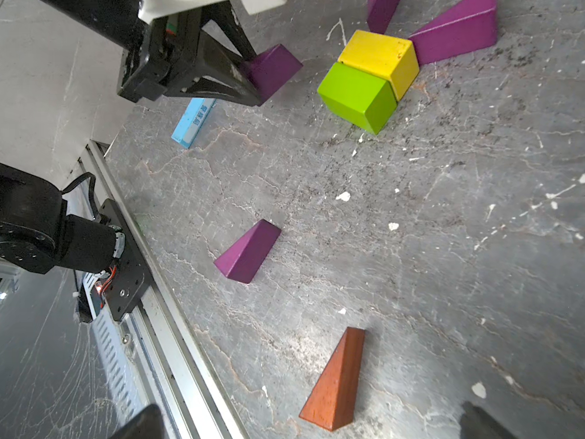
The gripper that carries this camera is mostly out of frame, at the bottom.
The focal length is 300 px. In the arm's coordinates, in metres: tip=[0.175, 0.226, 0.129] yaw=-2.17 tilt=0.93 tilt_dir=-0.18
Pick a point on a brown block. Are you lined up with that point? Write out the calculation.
Brown block: pixel (328, 409)
Spot straight below the gripper: (408, 394)
Gap right in the picture ~ -0.043 m
Gap up in the picture ~ -0.009 m
Picture right, in the arm's axes = (cos(yaw), sin(yaw)) = (cos(-2.17), sin(-2.17)) = (-0.564, -0.826)
Picture up, in the arm's axes = (-sin(yaw), cos(yaw)) = (0.826, -0.564)
Move = gap right * picture right + gap up * picture up = -0.043 * (-0.564, -0.826) + (-0.009) * (0.826, -0.564) = (0.017, 0.041) m
Goal = tip + move = (0.175, 0.226) + (0.017, 0.041) = (0.192, 0.267) m
Distance to move = sqrt(0.017**2 + 0.041**2) = 0.044 m
Lined up (within 0.02 m)? 0.044 >= 0.02, so no
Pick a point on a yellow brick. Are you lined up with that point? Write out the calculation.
Yellow brick: pixel (378, 54)
Spot straight below the gripper: (408, 394)
Gap right in the picture ~ 0.009 m, after correcting for the viewing angle (in raw pixels, the point is left of the landing spot)
Gap up in the picture ~ 0.234 m
Picture right, in the arm's axes = (cos(yaw), sin(yaw)) = (cos(-2.17), sin(-2.17)) = (-0.564, -0.826)
Picture up, in the arm's axes = (-sin(yaw), cos(yaw)) = (0.826, -0.564)
Move = gap right * picture right + gap up * picture up = 0.009 * (-0.564, -0.826) + 0.234 * (0.826, -0.564) = (0.188, -0.139) m
Goal = tip + move = (0.175, 0.226) + (0.188, -0.139) = (0.363, 0.087) m
Distance to move = sqrt(0.188**2 + (-0.139)**2) = 0.234 m
Lined up (within 0.02 m)? 0.234 >= 0.02, so no
